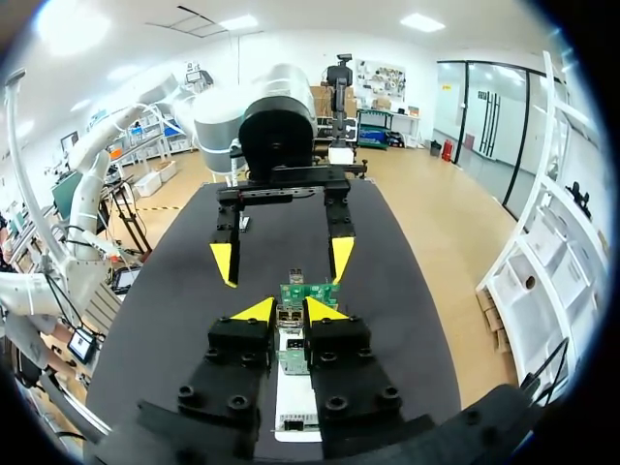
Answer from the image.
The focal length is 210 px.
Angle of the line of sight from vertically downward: 50°
